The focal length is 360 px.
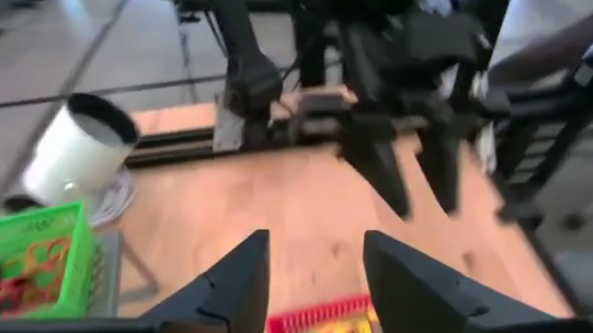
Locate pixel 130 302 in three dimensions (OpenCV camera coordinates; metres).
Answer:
(-0.219, 0.180, 0.452)

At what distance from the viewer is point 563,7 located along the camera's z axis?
2.876m

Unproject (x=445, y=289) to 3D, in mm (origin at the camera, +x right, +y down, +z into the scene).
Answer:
(28, 24, 68)

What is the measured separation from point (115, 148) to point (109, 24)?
3.359 m

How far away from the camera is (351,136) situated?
0.285 meters

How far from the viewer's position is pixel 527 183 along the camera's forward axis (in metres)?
0.755

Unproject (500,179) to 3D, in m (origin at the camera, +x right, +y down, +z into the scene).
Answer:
(0.328, 0.021, 0.578)

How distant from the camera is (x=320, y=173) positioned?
0.605 meters

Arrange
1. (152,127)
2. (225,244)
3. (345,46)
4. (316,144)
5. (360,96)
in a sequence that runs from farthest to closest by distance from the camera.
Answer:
(152,127)
(316,144)
(225,244)
(345,46)
(360,96)

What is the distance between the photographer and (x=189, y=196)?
22.88 inches

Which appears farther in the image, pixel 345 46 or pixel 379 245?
pixel 345 46

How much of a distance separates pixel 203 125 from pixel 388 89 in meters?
0.494

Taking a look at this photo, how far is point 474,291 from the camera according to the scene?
67 mm

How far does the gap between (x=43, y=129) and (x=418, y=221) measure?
2401 mm

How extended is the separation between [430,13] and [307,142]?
1.298ft

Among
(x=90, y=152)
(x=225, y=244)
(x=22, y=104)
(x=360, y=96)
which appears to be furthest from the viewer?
(x=22, y=104)

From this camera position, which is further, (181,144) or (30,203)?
(181,144)

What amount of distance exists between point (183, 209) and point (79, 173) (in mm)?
160

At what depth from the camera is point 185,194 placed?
58.6 cm

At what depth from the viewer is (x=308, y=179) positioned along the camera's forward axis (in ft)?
1.961

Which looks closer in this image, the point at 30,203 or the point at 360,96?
the point at 360,96

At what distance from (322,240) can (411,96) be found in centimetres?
28.9

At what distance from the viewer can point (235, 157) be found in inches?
25.34
